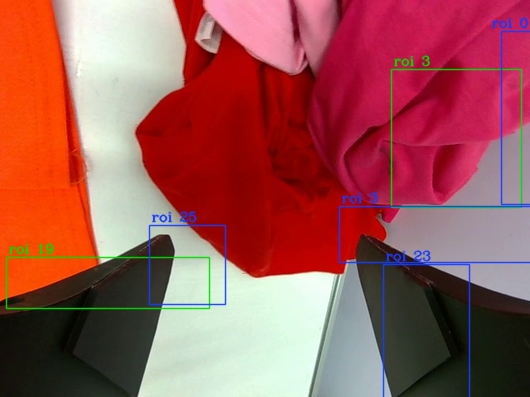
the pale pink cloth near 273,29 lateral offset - Right 0.2 in
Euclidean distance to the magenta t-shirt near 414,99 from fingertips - 5.2 in
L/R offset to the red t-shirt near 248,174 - Left 0.4 in
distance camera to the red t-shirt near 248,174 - 8.7 in
